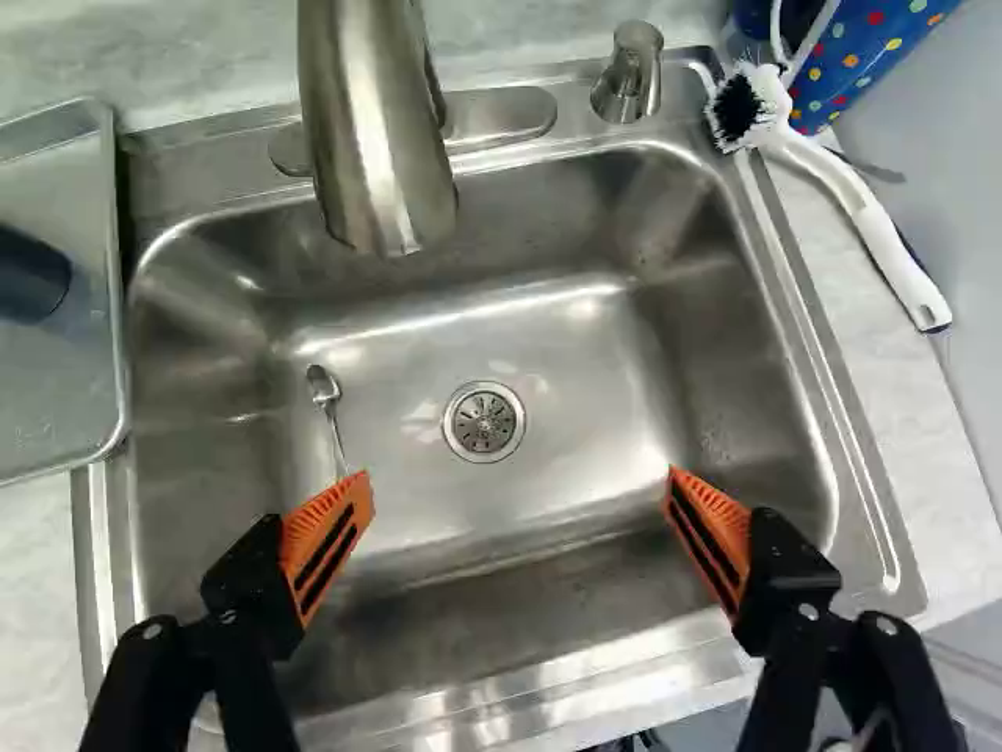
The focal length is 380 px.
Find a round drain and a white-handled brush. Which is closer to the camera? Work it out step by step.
Round drain: pixel (486, 414), depth ≈ 51.6 cm
White-handled brush: pixel (749, 108), depth ≈ 31.8 cm
Comparison: 31.8 < 51.6
Closer: white-handled brush
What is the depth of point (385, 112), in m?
0.119
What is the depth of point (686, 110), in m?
0.364
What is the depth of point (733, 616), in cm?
12.6
